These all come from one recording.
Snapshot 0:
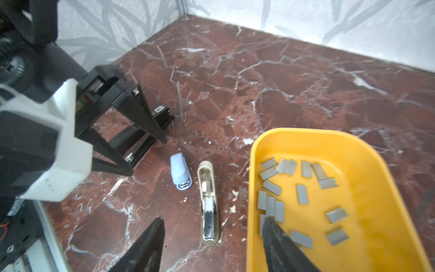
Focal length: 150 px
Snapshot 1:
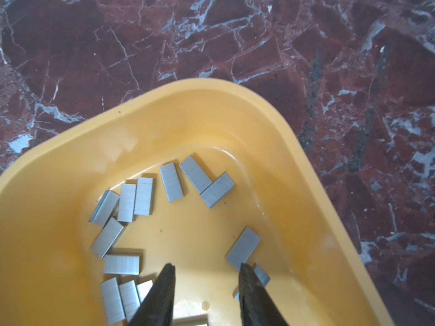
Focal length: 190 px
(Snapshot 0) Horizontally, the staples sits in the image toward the right.
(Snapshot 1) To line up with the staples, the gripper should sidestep left.
